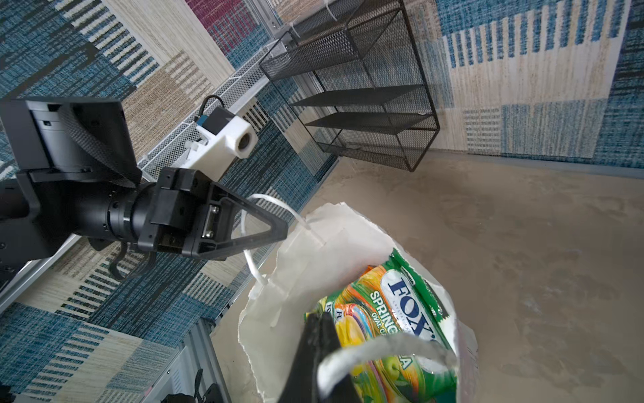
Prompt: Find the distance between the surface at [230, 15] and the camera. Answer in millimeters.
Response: Approx. 585 mm

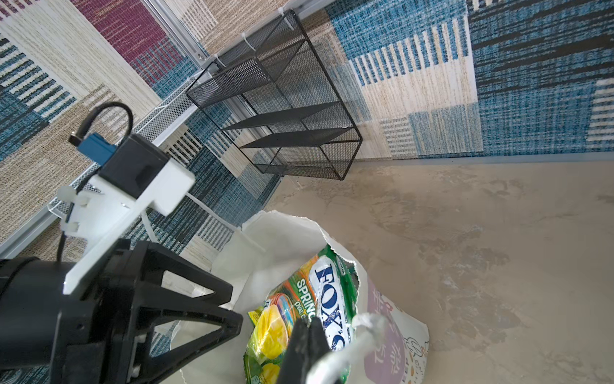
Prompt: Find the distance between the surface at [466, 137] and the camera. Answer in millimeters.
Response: Approx. 508 mm

